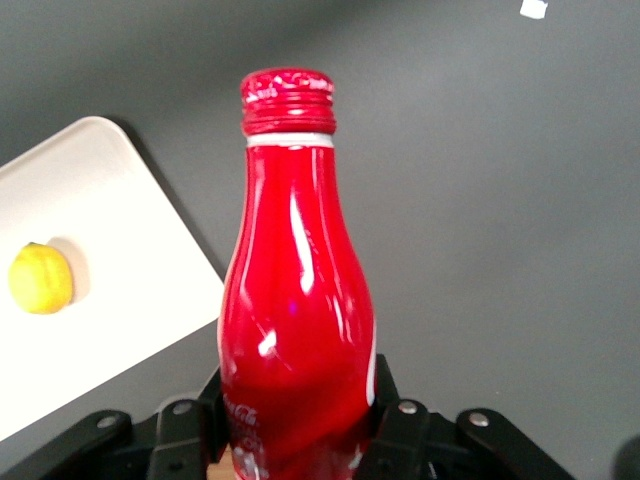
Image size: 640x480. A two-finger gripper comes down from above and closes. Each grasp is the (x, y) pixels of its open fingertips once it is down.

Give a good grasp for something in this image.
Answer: [[29, 239], [61, 312]]

